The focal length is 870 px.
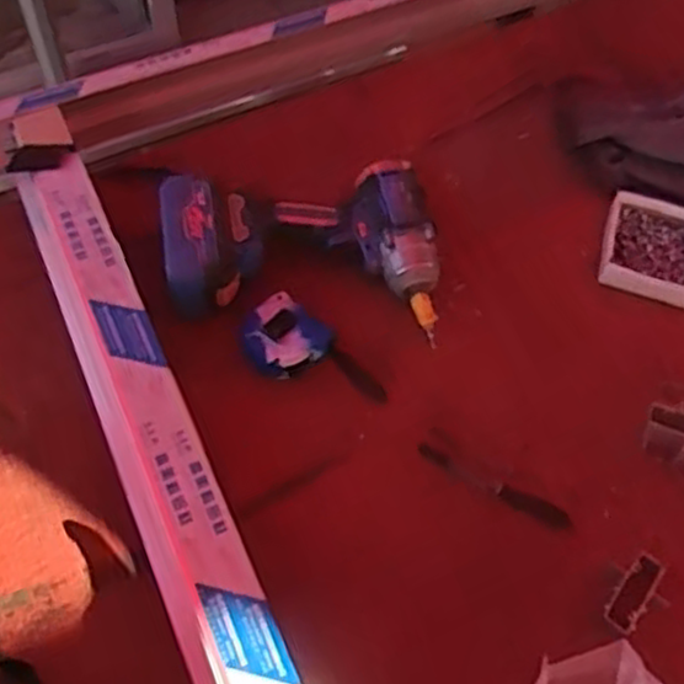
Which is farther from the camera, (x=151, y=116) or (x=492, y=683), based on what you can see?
(x=151, y=116)

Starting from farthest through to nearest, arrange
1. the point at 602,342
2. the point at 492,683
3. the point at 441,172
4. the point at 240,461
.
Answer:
the point at 441,172, the point at 602,342, the point at 240,461, the point at 492,683

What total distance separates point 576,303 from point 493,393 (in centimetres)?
13.6

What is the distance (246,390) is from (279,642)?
22.9cm

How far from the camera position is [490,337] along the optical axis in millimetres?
819

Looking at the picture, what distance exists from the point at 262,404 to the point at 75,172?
27.8 centimetres

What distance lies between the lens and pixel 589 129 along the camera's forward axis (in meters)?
0.93

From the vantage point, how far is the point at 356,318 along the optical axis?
80.5 cm

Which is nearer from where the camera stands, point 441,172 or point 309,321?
point 309,321

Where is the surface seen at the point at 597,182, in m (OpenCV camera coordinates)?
(0.265, -0.167, 0.905)

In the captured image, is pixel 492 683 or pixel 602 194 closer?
pixel 492 683

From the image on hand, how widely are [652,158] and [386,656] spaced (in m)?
0.57

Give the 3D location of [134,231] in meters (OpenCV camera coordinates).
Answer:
(-0.200, -0.107, 0.829)

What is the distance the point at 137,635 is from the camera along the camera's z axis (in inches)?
26.76

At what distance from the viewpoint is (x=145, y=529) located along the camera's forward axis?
2.090 feet

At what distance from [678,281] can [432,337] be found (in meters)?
0.26

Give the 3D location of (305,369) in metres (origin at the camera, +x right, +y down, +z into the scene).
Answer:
(-0.033, 0.023, 0.785)

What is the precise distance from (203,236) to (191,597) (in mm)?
311

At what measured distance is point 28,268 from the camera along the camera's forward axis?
77.8 centimetres

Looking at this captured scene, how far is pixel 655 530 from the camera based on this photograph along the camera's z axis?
0.74 metres

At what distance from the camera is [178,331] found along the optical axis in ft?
2.56

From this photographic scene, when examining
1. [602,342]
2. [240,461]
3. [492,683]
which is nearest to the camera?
[492,683]

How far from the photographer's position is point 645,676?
2.130 feet
